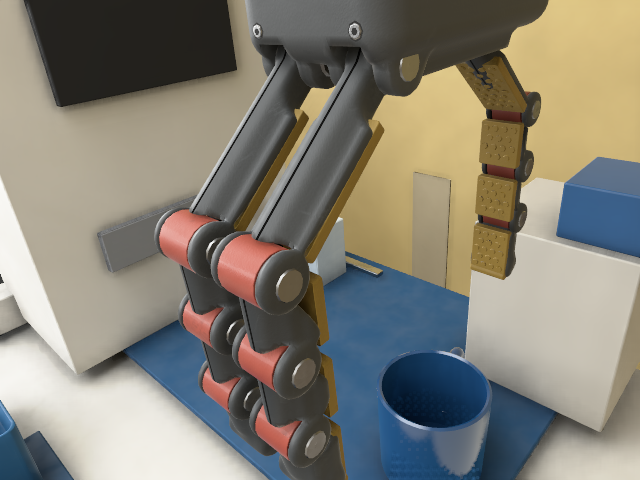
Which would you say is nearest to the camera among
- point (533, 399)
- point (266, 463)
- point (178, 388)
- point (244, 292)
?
point (244, 292)

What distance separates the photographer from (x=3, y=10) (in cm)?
44.0

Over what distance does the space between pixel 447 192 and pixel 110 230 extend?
3.308ft

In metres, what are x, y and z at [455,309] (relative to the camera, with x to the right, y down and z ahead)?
(0.177, 0.091, 0.647)

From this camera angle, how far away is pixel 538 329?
46.3cm

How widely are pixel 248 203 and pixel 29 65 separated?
44.8 cm

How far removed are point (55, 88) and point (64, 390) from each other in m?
0.350

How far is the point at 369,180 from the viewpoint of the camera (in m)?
1.561

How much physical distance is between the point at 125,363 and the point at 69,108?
0.317 meters

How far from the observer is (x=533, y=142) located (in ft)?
3.797

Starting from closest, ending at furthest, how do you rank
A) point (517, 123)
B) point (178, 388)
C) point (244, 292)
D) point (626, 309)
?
point (244, 292)
point (517, 123)
point (626, 309)
point (178, 388)

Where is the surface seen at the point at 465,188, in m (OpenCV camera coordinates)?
(0.390, -0.138, 1.331)

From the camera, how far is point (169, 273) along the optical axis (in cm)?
64.1

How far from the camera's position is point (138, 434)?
526mm

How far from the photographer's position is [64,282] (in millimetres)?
545

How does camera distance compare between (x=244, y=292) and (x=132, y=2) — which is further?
(x=132, y=2)

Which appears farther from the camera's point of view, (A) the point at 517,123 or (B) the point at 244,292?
(A) the point at 517,123

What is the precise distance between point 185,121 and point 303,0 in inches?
20.21

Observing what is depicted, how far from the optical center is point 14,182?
48.3 cm

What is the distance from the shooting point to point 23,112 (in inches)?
18.59

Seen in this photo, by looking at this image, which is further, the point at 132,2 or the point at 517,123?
the point at 132,2

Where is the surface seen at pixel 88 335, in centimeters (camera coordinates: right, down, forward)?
(-27.1, 11.2, 58.2)
